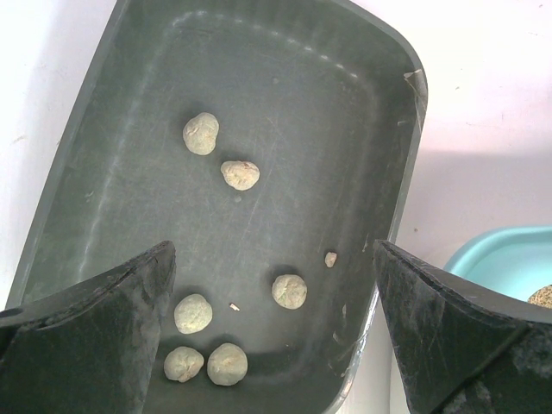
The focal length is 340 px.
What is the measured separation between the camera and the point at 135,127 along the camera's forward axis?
29.3 centimetres

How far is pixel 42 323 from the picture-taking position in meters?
0.07

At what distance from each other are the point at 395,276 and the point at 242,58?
0.26 m

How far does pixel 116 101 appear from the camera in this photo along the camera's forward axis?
27.0cm

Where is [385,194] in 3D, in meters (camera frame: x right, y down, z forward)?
(0.095, -0.012, 0.296)

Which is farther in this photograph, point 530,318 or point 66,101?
point 66,101

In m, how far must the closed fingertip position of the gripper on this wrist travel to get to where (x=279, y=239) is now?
0.17

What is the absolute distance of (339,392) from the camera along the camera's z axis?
262mm

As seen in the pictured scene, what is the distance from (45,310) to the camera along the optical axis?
7.6 centimetres

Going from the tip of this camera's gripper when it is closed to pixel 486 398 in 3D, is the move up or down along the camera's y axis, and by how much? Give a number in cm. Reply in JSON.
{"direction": "down", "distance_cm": 2.4}

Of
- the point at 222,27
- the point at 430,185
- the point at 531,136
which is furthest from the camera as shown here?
the point at 531,136

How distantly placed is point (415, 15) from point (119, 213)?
361 mm

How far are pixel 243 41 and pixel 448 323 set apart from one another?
30.2 centimetres

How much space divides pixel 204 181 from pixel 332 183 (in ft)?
0.40

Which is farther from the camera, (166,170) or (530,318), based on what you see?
(166,170)

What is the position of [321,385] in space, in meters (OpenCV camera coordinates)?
(0.036, 0.150, 0.281)

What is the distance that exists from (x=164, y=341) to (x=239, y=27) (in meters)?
0.29

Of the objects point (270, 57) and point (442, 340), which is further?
point (270, 57)

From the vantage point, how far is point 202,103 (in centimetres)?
30.5

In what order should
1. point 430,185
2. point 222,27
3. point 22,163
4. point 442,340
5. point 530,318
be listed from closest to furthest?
1. point 530,318
2. point 442,340
3. point 22,163
4. point 222,27
5. point 430,185

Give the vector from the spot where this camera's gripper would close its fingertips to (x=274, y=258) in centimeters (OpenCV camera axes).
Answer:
(-0.1, 2.9, 16.6)

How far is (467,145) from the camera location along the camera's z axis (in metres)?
0.36

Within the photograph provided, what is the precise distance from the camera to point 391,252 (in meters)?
0.13

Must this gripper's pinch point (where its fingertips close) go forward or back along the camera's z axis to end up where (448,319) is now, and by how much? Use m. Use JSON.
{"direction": "back", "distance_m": 0.064}

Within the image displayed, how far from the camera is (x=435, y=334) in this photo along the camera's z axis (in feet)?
0.30

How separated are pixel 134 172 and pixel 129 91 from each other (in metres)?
0.07

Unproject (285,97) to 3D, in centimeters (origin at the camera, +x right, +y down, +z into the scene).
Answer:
(0.7, -10.5, 32.2)
